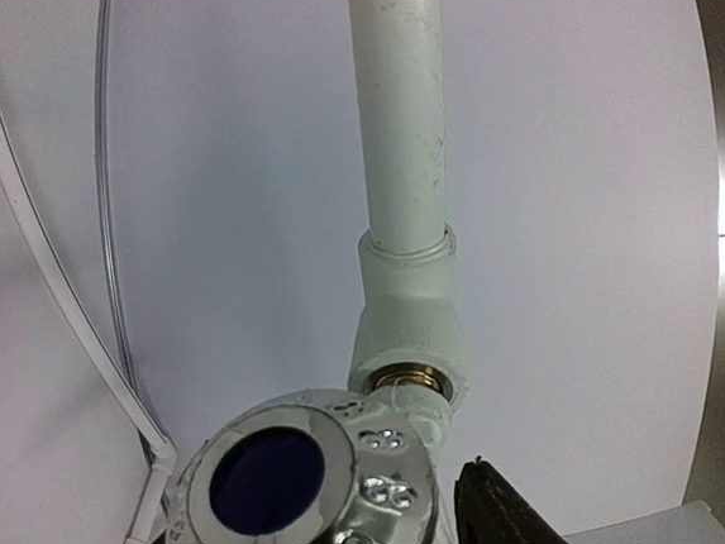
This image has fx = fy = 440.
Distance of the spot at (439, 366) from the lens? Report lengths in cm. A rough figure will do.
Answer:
13 cm
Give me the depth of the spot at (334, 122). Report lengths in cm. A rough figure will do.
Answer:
54 cm
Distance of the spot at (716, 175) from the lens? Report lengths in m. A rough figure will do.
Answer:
0.52 m
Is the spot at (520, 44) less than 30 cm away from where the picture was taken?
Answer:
no
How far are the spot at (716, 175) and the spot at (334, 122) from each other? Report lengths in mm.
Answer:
597 mm
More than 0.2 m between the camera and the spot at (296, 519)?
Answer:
no
